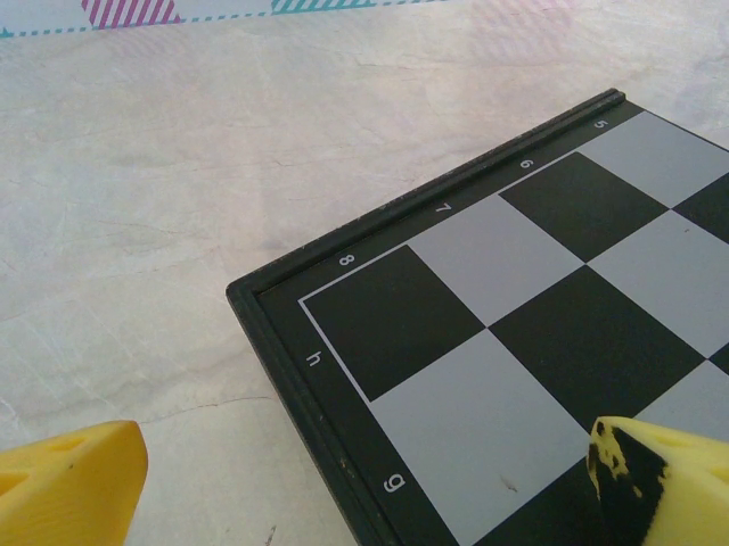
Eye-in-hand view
Question: Nearer to camera: point x=658, y=157, or the black-and-white chessboard located at x=524, y=307?
Answer: black-and-white chessboard located at x=524, y=307

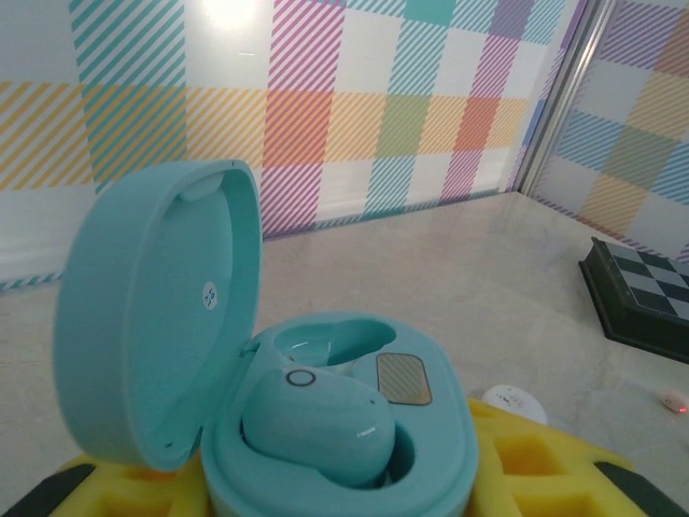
Question: Nearer to camera: the teal oval plastic charging case located at x=342, y=452, or point x=526, y=388?
Answer: teal oval plastic charging case located at x=342, y=452

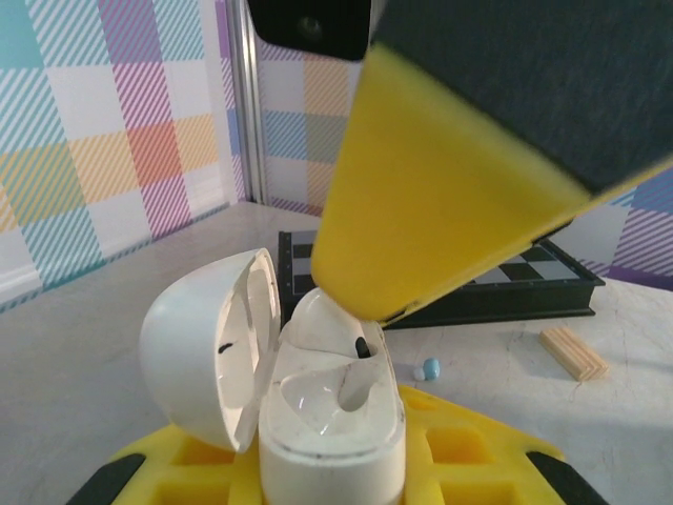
Question: Nearer to camera: the white earbud located at x=331, y=325, or point x=80, y=194?
Answer: white earbud located at x=331, y=325

